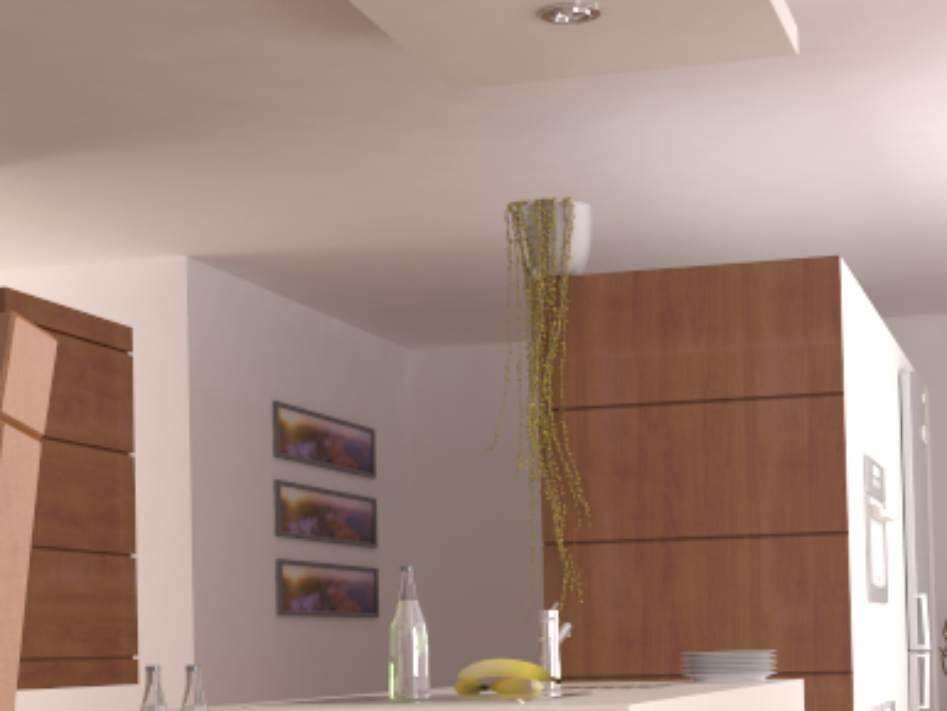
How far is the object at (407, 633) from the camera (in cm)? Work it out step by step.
Endpoints: (410, 564), (410, 700)
Physical span: about 23.2 cm
Apparent span = 700 - 564 = 136 px
Focal length: about 2180 px
Distance = focal length * physical span / apparent span = 2180 * 23.2 / 136 = 371.9 cm
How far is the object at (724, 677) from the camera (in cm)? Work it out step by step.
Endpoints: (684, 675), (774, 675)
Physical span: about 21.7 cm
Apparent span = 774 - 684 = 90 px
Distance = focal length * physical span / apparent span = 2180 * 21.7 / 90 = 525.6 cm
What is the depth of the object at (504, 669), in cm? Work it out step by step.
Endpoints: (457, 676), (544, 667)
Physical span: about 17.2 cm
Apparent span = sqrt((544 - 457)^2 + (676 - 667)^2) = 87 px
Distance = focal length * physical span / apparent span = 2180 * 17.2 / 87 = 431.0 cm
